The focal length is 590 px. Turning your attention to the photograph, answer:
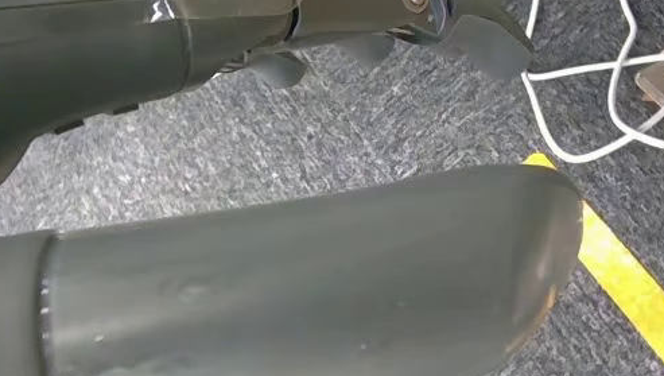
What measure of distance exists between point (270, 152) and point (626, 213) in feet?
1.570

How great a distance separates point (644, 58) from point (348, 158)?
0.369 m

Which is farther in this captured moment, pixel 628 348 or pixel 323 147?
pixel 323 147

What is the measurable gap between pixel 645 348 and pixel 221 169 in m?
0.609

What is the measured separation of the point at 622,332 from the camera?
56.7cm

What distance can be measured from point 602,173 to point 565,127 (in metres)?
0.067

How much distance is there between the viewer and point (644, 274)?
0.567m

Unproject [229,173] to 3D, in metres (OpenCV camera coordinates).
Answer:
(-0.151, -0.021, 0.878)

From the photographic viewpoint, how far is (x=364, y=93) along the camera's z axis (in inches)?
30.99

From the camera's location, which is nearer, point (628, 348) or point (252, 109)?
point (628, 348)

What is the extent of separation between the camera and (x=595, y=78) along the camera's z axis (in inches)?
24.91

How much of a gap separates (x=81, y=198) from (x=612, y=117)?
853 millimetres

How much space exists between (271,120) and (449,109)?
0.270 metres

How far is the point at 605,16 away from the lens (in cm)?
64.2

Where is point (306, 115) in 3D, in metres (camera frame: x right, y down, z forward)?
(-0.035, -0.101, 0.828)

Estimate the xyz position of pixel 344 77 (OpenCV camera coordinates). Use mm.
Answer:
(18, -151, 808)

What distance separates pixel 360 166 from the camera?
0.769 metres

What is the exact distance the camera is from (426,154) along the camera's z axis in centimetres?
72.4

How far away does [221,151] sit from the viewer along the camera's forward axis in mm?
894

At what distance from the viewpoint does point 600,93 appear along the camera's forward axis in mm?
627

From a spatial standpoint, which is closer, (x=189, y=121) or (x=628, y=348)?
(x=628, y=348)
